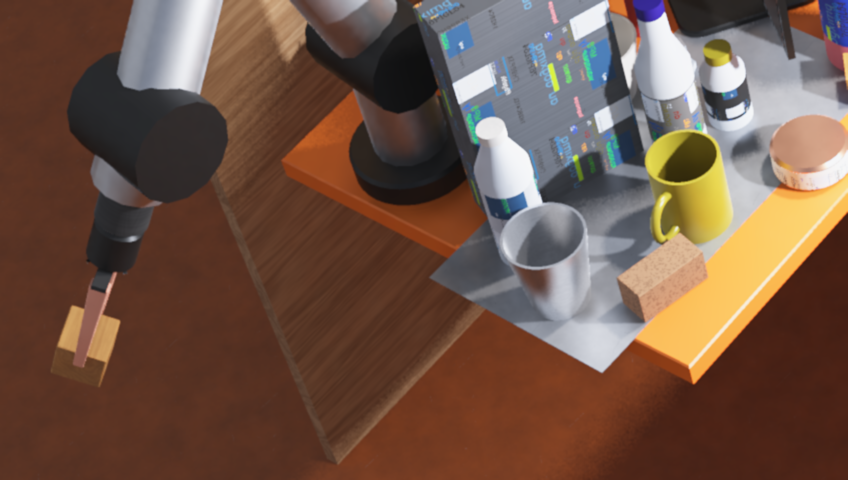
The range from the camera to the point at (816, 187) is 9.6 feet.
In the real scene, the box located at (662, 277) and the cup located at (550, 258) are separated by 0.4 feet, point to point.
From where the picture was taken, the cup located at (550, 258) is about 9.6 feet away.
From the point at (803, 276) to the bottle located at (664, 75) it is 3.0 feet.
The estimated distance from the point at (816, 187) to the point at (490, 156) is 1.2 feet.
From where the picture was taken, the bottle located at (664, 75) is about 9.5 feet away.
Going straight from the can located at (810, 152) to the point at (605, 166) covers 0.8 feet.
